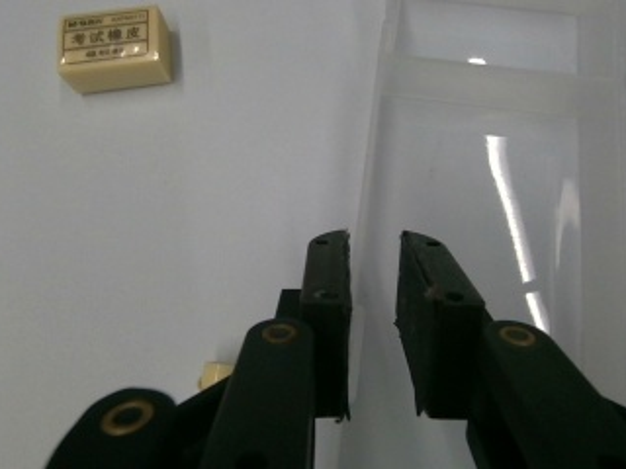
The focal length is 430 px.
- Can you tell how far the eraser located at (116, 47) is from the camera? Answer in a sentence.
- The eraser located at (116, 47) lies at roughly 0.138 m from the camera.
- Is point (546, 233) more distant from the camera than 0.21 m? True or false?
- False
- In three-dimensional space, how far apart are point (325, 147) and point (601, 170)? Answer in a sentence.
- From point (325, 147) to point (601, 170) it is 0.088 m.
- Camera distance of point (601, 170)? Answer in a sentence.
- Looking through the camera, point (601, 170) is about 0.131 m away.
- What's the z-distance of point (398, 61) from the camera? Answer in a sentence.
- The range from the camera to point (398, 61) is 0.145 m.
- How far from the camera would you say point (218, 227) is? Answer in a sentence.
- Point (218, 227) appears at a camera distance of 0.134 m.
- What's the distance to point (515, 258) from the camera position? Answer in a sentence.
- Point (515, 258) lies at roughly 0.126 m from the camera.
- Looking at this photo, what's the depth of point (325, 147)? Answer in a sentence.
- In camera coordinates, point (325, 147) has a depth of 0.139 m.
